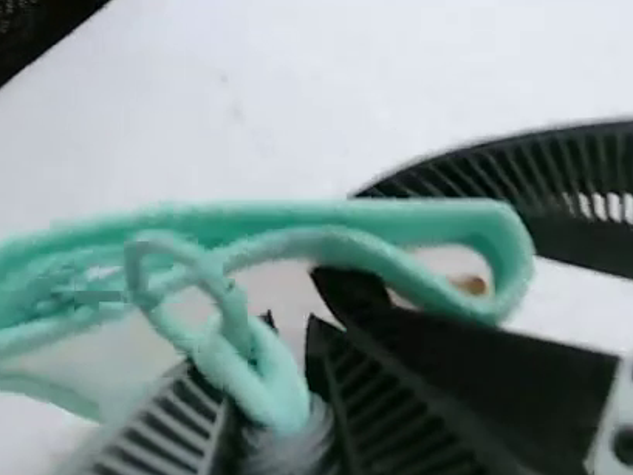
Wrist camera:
**Where along the depth axis is the surface at (311, 54), counting from the camera?**
That's 45.1cm.

**Where along the depth axis is the surface at (237, 181), counting from the camera?**
That's 41.0cm.

**Where along the depth axis is the surface at (99, 135), counting from the camera?**
That's 45.0cm.

**Where along the depth axis is the surface at (604, 174), counting from the camera?**
That's 14.6cm.

**Where along the depth axis is the surface at (540, 321), counting from the camera?**
That's 33.3cm.

**Where along the depth axis is the surface at (126, 152), counting from the camera?**
That's 43.8cm.

